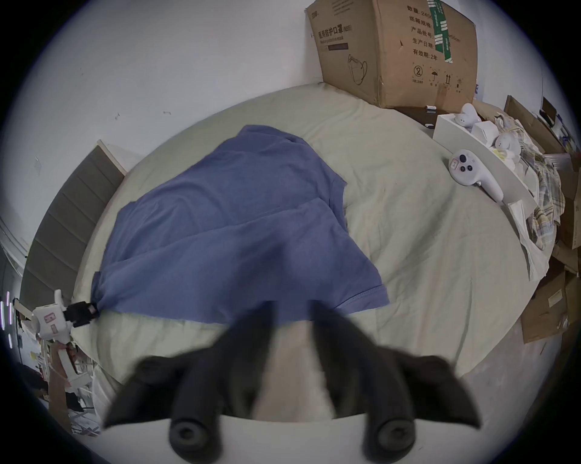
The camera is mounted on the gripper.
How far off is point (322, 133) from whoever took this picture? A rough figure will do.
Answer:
33cm.
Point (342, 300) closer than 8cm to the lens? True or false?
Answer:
False.
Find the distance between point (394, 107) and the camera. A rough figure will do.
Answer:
38cm.
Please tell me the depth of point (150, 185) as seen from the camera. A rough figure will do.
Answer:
44cm.
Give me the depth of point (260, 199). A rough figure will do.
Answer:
24cm.
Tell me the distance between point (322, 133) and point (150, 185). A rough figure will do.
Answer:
56cm.
